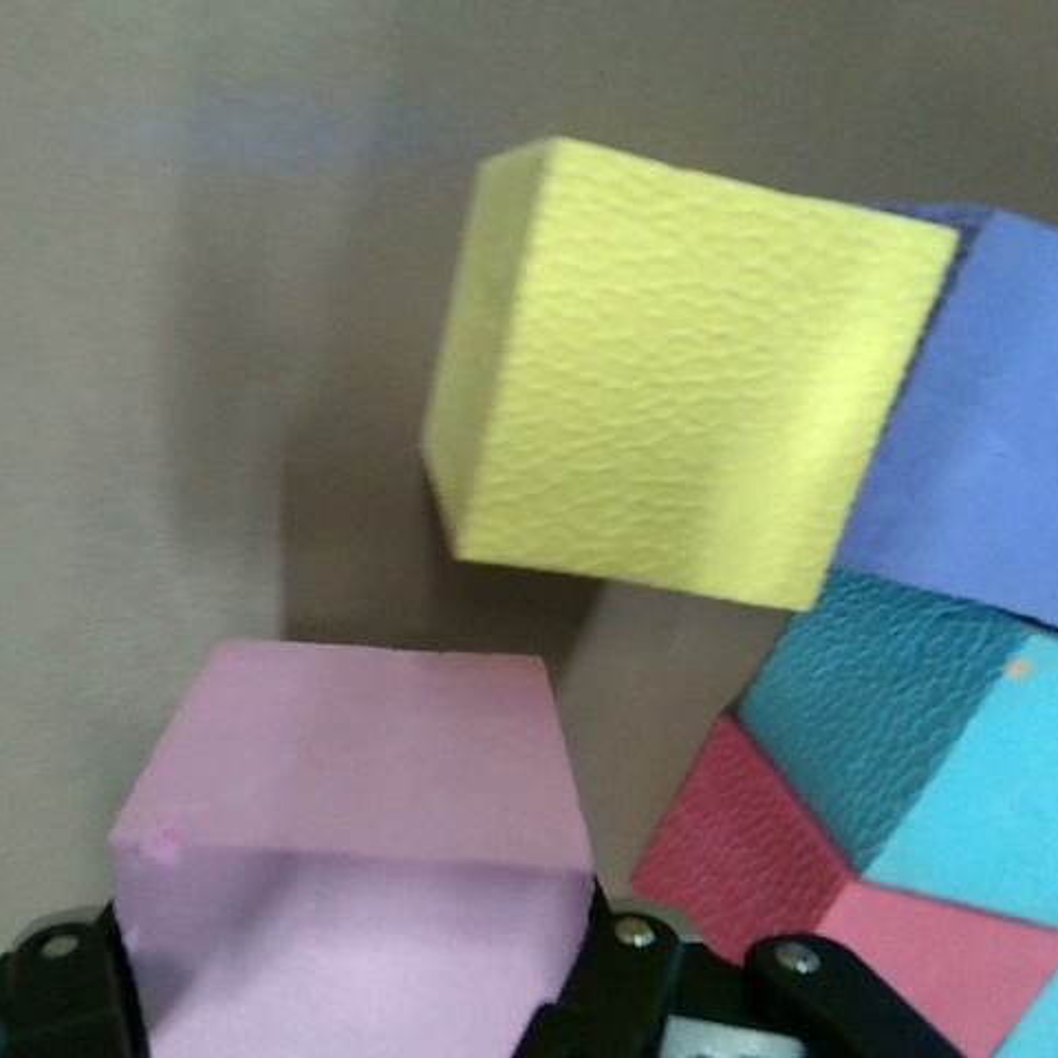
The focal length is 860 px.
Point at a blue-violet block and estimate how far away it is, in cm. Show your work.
Pixel: (1017, 422)
Edge pixels: (978, 600), (1041, 224)
Size in pixels = √((1041 - 978)² + (600 - 224)²) = 381 px
Real size ≈ 6.0 cm
Depth = focal length × real size / size in pixels = 860 × 6.0 / 381 = 13.5 cm
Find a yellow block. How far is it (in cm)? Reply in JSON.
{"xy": [686, 375], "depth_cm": 12.1}
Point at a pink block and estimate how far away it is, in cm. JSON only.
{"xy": [358, 847], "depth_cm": 10.3}
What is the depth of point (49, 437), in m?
0.184
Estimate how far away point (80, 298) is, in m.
0.174
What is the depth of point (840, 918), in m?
0.171
